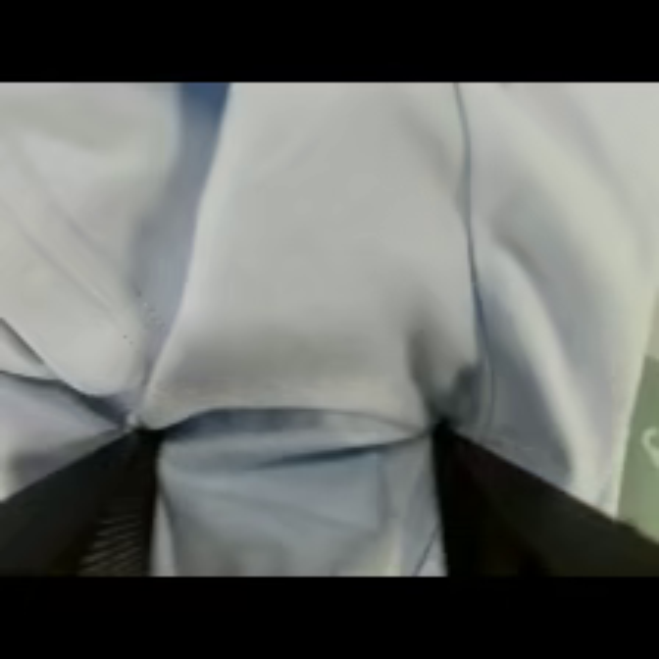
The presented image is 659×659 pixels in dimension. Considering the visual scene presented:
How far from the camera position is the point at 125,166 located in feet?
0.35

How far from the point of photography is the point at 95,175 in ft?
0.35

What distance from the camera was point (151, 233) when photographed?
0.11 m

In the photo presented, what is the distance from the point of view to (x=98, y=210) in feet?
0.35

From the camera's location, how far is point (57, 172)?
0.347ft

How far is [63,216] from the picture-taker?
4.25 inches

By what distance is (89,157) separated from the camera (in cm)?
10.5
